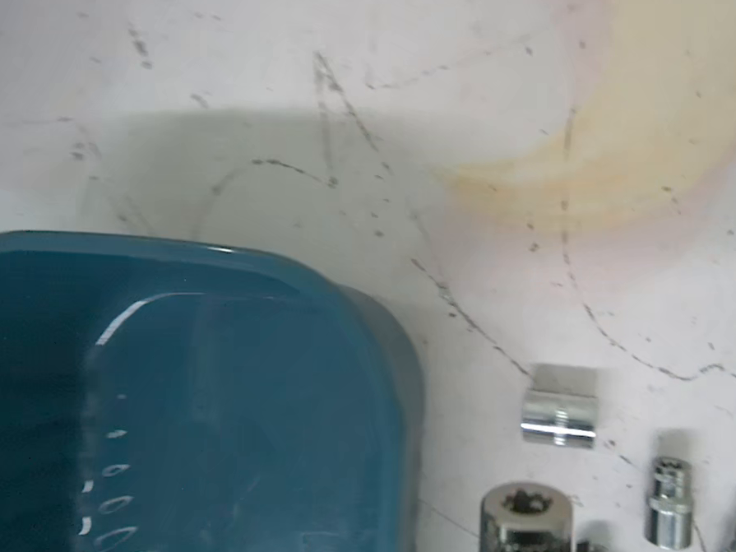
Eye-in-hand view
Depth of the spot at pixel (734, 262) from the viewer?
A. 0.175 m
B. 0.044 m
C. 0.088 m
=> A
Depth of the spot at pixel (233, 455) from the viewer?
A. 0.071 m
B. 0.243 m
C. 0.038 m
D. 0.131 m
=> B
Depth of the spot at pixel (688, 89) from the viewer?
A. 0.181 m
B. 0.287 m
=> A
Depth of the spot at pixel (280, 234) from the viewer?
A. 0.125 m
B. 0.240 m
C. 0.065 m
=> B
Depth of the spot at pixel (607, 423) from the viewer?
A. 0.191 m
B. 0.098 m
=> A
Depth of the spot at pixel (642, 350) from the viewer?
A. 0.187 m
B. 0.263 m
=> A
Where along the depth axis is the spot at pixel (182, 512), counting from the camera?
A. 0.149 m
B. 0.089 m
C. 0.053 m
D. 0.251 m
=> D
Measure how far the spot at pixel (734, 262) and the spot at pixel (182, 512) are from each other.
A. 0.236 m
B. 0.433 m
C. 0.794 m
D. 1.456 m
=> A
